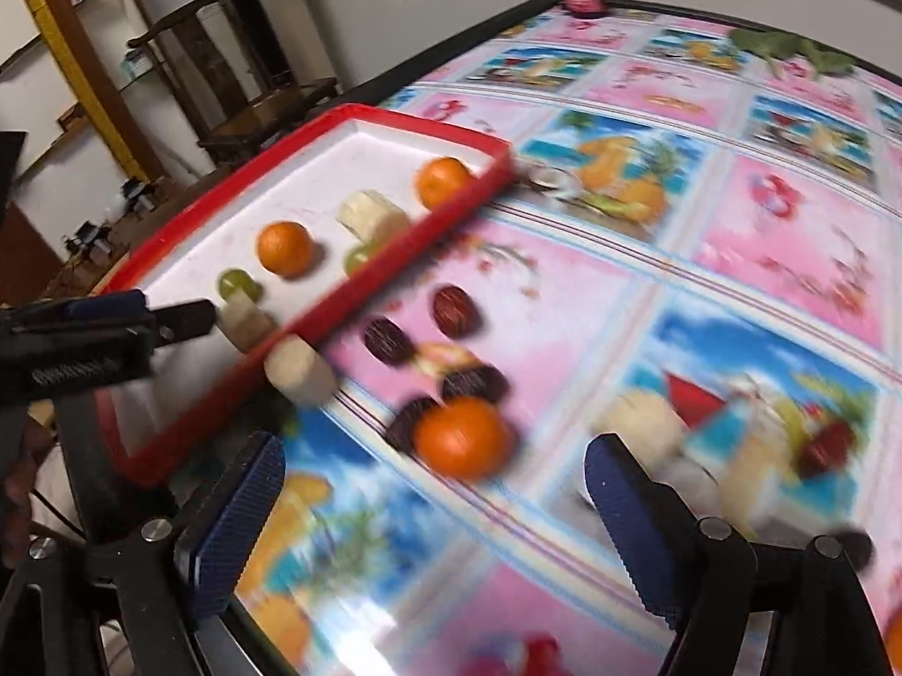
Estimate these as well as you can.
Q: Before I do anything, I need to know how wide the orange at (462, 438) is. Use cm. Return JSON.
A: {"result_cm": 3.3}
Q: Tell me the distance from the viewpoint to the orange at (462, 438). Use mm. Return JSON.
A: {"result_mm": 153}
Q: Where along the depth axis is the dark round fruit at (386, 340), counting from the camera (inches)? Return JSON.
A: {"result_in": 8.2}
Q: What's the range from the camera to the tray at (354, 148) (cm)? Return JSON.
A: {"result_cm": 37.0}
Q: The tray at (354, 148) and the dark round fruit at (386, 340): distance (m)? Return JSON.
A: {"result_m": 0.234}
